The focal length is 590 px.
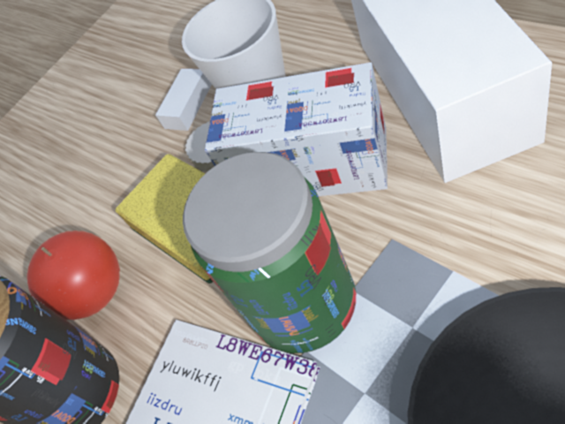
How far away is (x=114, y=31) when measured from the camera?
2.416 ft

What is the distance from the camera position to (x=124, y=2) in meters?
0.768

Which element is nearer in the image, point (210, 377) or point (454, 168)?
point (210, 377)

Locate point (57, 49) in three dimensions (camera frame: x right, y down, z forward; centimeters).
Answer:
(-74.5, -54.0, 195.0)

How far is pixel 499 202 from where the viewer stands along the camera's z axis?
0.453 m

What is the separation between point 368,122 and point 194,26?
22.4 cm

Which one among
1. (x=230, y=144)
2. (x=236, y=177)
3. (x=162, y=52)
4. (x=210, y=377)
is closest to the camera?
(x=236, y=177)

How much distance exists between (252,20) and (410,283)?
0.299 meters

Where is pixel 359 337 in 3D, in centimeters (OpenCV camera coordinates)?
(5.5, 8.9, 42.3)

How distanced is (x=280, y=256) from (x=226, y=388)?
140mm

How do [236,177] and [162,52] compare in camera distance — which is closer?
[236,177]

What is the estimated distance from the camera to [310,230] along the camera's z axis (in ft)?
1.111

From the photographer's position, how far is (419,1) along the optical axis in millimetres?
474

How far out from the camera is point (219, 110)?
482 mm

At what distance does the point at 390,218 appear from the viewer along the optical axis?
1.551 feet

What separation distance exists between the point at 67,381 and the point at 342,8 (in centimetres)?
45.5

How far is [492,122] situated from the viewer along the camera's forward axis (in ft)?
1.426

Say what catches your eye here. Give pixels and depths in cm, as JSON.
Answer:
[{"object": "cup", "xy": [232, 36], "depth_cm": 58.8}, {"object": "box", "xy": [458, 78], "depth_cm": 41.9}, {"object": "jar", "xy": [2, 352], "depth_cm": 34.6}]
